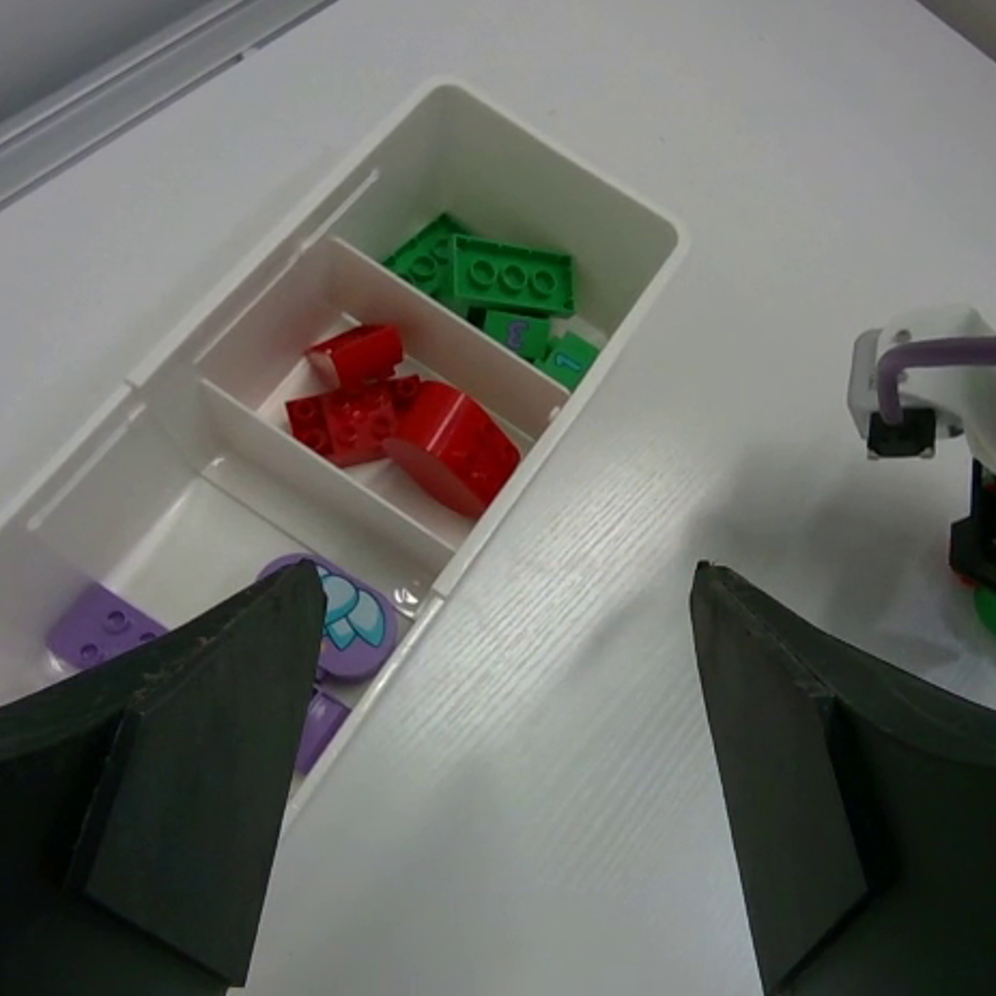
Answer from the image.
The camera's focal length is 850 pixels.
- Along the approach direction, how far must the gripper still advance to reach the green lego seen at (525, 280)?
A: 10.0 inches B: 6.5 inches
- A
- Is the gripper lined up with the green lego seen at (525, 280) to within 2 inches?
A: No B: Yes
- A
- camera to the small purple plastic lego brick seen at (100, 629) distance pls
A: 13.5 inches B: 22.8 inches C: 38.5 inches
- A
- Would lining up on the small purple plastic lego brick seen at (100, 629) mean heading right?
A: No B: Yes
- A
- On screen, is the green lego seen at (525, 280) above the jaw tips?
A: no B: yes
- B
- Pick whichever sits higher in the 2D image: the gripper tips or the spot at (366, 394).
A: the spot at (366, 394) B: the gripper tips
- A
